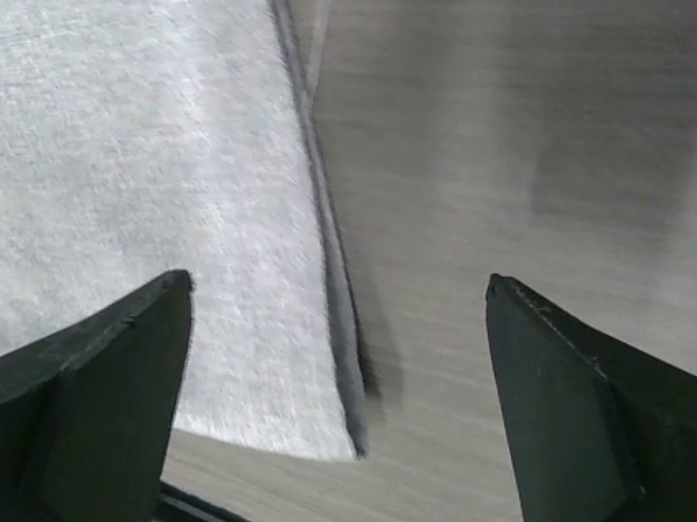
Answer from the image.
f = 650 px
Question: How far apart, point to point, are the spot at (x=0, y=172) and the spot at (x=424, y=168) in millimeters? No need to be exact.
Answer: 187 millimetres

Question: Give me the range from the camera to the spot at (x=692, y=414). Measure in millimeters. No need to be exact.
Answer: 70 millimetres

Question: Check whether the distance from the camera to the spot at (x=247, y=284) exceeds 300 millimetres. Write 1 for yes and 0 for no.
Answer: 0

Question: Compare the spot at (x=0, y=172) with the spot at (x=424, y=168): which one is closer to the camera?
Answer: The spot at (x=424, y=168)

